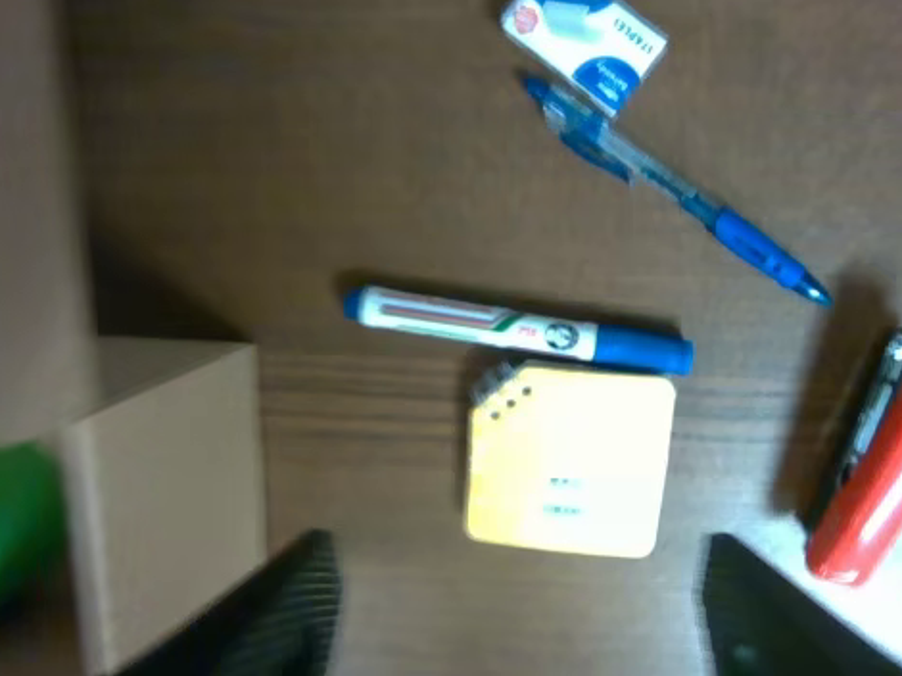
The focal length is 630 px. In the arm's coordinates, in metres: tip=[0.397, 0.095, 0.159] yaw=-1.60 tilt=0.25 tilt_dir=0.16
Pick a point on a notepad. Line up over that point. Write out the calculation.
Notepad: pixel (569, 425)
Spot straight below the gripper: (542, 348)
Error right in the image ≈ 0.011 m
Error up in the image ≈ -0.031 m
Image right, in the arm's axes = (cos(yaw), sin(yaw)) = (cos(-1.60), sin(-1.60)) = (-0.029, -1.000)
Image up, in the arm's axes = (-sin(yaw), cos(yaw)) = (1.000, -0.029)
Move = error right × image right + error up × image up = 0.011 × (-0.029, -1.000) + (-0.031) × (1.000, -0.029) = (-0.031, -0.010) m
Goal = tip + move = (0.397, 0.095) + (-0.031, -0.010) = (0.366, 0.085) m
Length of the move = √((-0.031)² + (-0.010)²) = 0.033 m
Lined up already (within 0.02 m)? 0.033 ≥ 0.02, so no
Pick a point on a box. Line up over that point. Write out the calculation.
Box: pixel (569, 24)
Spot straight below the gripper: (542, 348)
Error right in the image ≈ 0.008 m
Error up in the image ≈ 0.118 m
Image right, in the arm's axes = (cos(yaw), sin(yaw)) = (cos(-1.60), sin(-1.60)) = (-0.029, -1.000)
Image up, in the arm's axes = (-sin(yaw), cos(yaw)) = (1.000, -0.029)
Move = error right × image right + error up × image up = 0.008 × (-0.029, -1.000) + 0.118 × (1.000, -0.029) = (0.118, -0.011) m
Goal = tip + move = (0.397, 0.095) + (0.118, -0.011) = (0.515, 0.084) m
Length of the move = √(0.118² + (-0.011)²) = 0.119 m
Lined up already (within 0.02 m)? 0.119 ≥ 0.02, so no
